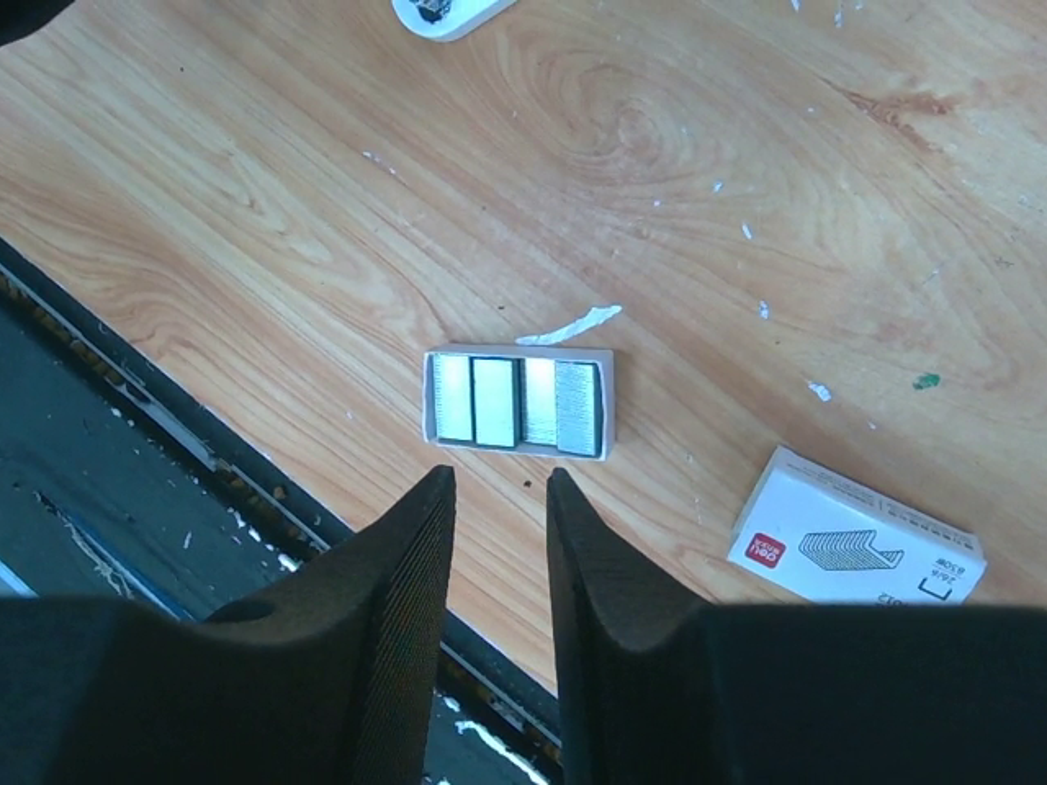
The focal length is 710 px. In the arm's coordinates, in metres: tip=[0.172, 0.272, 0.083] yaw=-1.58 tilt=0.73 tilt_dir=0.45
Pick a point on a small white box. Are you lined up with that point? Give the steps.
Small white box: pixel (835, 540)
Spot straight below the gripper: (577, 417)
Offset right in the picture ≈ 0.069 m
Offset up in the picture ≈ -0.024 m
Picture right, in the arm's axes = (cos(yaw), sin(yaw)) = (cos(-1.58), sin(-1.58)) = (-0.009, -1.000)
Picture up, in the arm's axes = (-sin(yaw), cos(yaw)) = (1.000, -0.009)
Move = offset right * picture right + offset up * picture up = 0.069 * (-0.009, -1.000) + (-0.024) * (1.000, -0.009) = (-0.025, -0.069) m
New position = tip + move = (0.172, 0.272) + (-0.025, -0.069) = (0.147, 0.203) m
Length of the move = sqrt((-0.025)^2 + (-0.069)^2) = 0.073 m
Lined up (within 0.02 m)? 0.073 >= 0.02, so no
